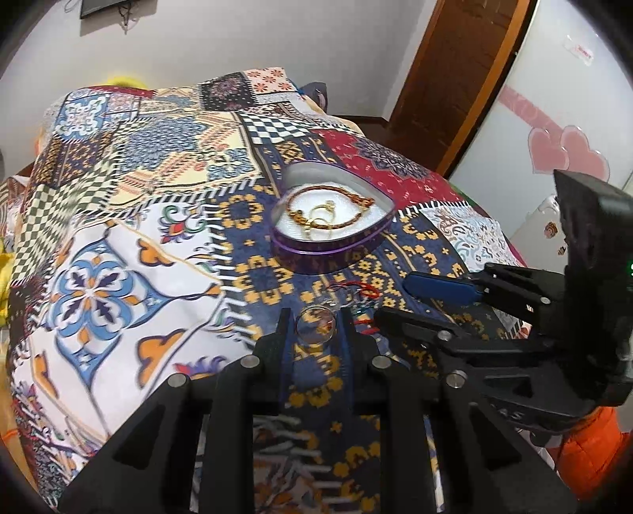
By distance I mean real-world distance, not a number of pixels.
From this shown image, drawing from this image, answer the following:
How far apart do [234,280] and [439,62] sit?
6.913 ft

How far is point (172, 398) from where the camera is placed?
0.182ft

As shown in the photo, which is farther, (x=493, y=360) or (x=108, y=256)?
(x=108, y=256)

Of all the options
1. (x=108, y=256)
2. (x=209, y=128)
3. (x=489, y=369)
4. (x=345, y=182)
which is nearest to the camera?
(x=489, y=369)

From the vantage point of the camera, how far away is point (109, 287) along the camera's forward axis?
11.1cm

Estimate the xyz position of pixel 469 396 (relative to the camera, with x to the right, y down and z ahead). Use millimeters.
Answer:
(48, 44, 56)

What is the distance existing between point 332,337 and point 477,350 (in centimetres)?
8.8

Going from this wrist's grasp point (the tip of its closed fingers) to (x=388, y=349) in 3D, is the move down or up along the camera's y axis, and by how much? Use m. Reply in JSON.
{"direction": "down", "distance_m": 0.026}

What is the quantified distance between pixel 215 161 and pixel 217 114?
129 millimetres

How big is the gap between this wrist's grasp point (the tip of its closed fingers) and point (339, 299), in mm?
40

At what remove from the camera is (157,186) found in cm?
19.5

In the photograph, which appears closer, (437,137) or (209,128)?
(209,128)

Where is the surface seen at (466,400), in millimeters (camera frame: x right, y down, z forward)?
(46, 45, 55)

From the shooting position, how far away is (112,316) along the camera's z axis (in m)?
0.101

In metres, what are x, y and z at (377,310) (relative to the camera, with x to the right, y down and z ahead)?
(0.037, 0.034, 0.144)

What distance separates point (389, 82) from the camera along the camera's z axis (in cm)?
164.0

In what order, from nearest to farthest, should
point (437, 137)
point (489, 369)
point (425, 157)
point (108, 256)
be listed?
1. point (489, 369)
2. point (108, 256)
3. point (437, 137)
4. point (425, 157)

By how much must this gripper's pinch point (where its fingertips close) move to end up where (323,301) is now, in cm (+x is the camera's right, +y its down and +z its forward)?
(0.4, -0.3, 3.4)

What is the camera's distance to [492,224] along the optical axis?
0.796 feet

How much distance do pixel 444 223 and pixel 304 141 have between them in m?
0.193

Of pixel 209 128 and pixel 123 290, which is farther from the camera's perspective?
pixel 209 128

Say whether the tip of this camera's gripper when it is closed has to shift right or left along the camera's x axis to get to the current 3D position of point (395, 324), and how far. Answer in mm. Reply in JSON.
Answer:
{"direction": "right", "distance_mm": 46}

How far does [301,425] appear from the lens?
0.332 ft

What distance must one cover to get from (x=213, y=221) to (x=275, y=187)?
73 mm

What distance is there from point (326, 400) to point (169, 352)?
0.088m

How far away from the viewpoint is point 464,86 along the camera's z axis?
118.5cm

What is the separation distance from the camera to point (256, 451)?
3.06 inches
